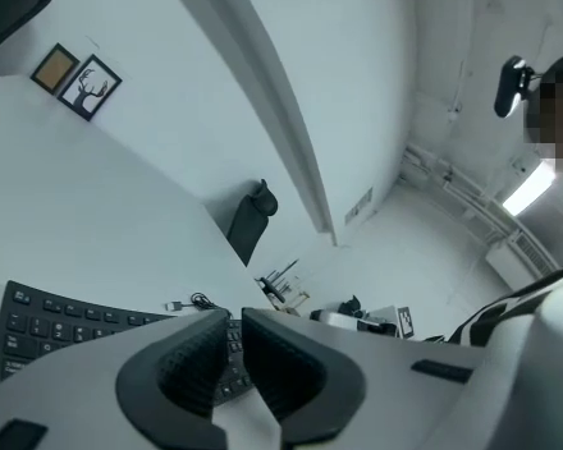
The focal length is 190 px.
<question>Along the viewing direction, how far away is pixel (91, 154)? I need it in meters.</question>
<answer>I'd estimate 0.318 meters.</answer>
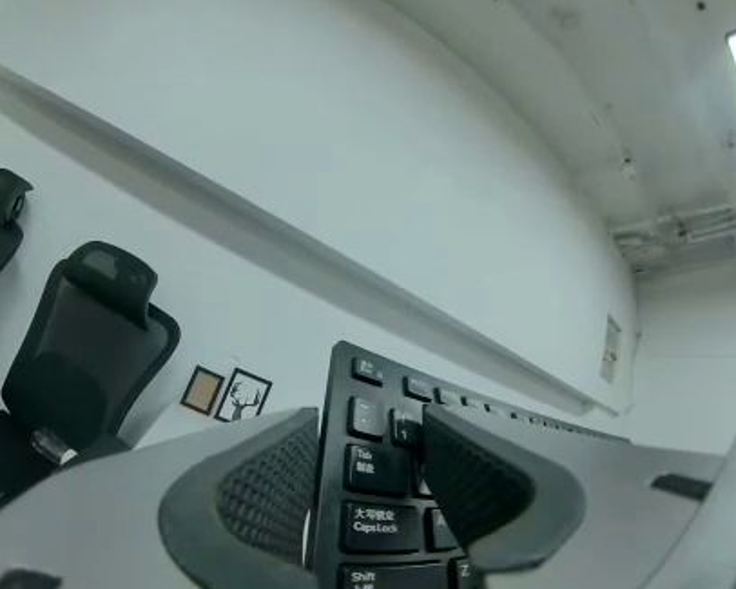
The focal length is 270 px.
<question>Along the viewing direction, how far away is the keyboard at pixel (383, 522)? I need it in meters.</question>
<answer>I'd estimate 0.083 meters.</answer>
